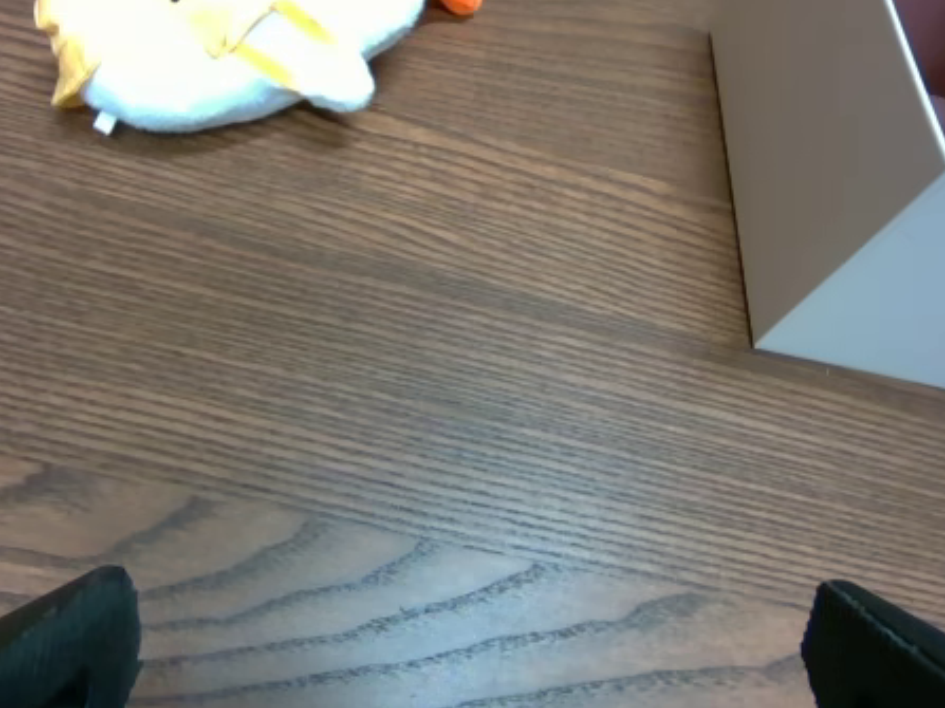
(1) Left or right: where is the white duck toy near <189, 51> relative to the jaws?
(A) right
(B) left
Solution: (B)
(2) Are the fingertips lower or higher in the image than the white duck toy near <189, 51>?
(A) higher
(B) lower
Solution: (B)
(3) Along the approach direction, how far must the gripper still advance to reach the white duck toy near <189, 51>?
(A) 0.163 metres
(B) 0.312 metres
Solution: (A)
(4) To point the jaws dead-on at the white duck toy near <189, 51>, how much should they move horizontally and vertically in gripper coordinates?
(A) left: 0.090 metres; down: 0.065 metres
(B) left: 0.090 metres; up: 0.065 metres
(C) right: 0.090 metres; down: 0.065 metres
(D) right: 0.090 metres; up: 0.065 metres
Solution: (B)
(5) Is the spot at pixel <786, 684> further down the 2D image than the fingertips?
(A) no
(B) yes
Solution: (B)
